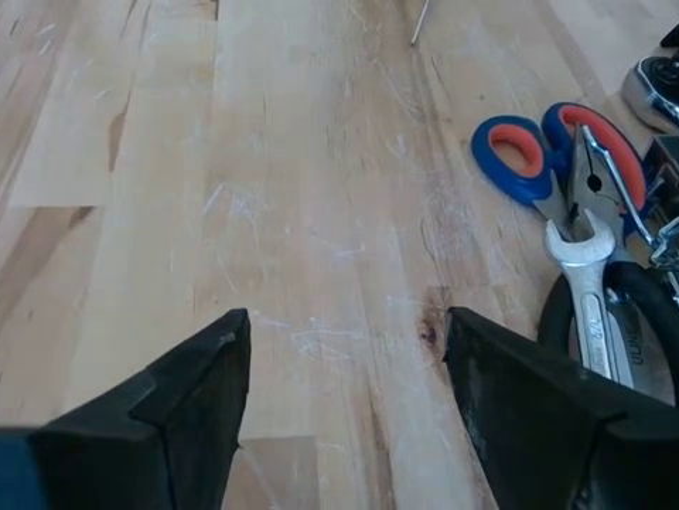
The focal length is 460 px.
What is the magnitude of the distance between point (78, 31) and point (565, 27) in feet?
1.039

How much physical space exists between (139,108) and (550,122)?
8.57 inches

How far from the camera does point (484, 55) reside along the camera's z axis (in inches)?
11.54

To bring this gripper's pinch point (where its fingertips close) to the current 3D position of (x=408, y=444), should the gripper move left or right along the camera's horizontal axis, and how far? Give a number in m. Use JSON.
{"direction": "right", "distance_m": 0.021}

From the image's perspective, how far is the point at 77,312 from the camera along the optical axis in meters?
0.172

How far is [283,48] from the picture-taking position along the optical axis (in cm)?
27.5

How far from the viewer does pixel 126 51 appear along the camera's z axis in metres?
0.258

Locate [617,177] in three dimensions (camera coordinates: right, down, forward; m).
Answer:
(0.124, -0.035, 0.214)

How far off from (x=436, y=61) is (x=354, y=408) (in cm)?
21.6

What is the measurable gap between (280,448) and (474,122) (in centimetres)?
19.7

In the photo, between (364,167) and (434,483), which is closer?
(434,483)

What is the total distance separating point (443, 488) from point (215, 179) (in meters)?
0.160

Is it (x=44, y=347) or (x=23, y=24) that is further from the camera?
(x=23, y=24)

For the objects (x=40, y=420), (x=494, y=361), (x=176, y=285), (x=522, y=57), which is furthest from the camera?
(x=522, y=57)

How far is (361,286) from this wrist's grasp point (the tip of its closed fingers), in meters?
0.085

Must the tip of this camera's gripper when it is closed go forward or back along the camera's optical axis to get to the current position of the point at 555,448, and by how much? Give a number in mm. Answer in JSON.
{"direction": "back", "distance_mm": 39}

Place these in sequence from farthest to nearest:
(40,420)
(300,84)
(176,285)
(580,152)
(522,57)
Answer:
(522,57)
(300,84)
(580,152)
(176,285)
(40,420)

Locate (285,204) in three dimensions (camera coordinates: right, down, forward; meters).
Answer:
(-0.026, -0.023, 0.213)

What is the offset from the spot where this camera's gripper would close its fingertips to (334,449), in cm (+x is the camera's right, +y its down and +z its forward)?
(-0.4, 5.0, 5.0)

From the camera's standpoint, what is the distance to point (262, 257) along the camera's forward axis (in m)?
0.196

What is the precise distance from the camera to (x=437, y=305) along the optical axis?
195mm

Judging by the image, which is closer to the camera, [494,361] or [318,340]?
[494,361]

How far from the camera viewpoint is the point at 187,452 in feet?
0.209

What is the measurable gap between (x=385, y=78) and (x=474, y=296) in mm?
144

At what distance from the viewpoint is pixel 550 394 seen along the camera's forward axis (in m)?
0.070

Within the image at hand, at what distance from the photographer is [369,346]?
181 millimetres

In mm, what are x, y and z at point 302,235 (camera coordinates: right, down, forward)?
(-17, -9, 205)
